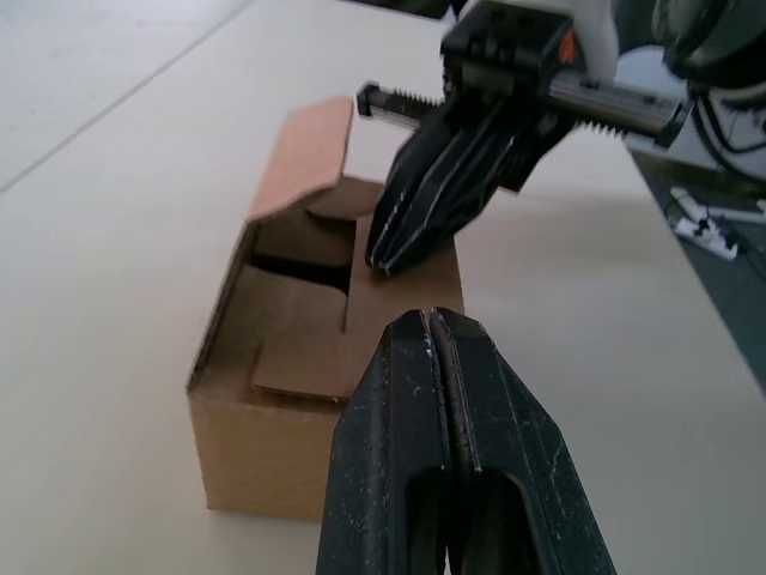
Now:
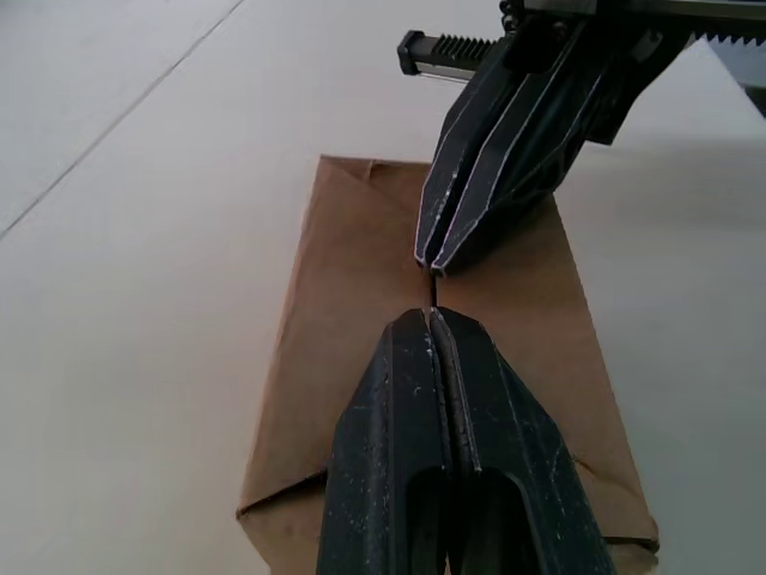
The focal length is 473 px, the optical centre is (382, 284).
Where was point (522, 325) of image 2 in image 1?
hidden
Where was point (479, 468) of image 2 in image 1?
on the gripper
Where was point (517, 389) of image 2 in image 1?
on the gripper
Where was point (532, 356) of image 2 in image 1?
hidden
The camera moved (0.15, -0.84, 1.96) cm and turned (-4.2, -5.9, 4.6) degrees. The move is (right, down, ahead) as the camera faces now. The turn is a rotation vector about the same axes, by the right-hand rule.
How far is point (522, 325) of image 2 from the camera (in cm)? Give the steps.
In image 1: hidden, so can't triangulate
Depth by eye: about 10.3 cm
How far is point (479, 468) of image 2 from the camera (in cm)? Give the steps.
In image 1: it moves with the camera, so can't triangulate
Depth by eye: about 5.7 cm
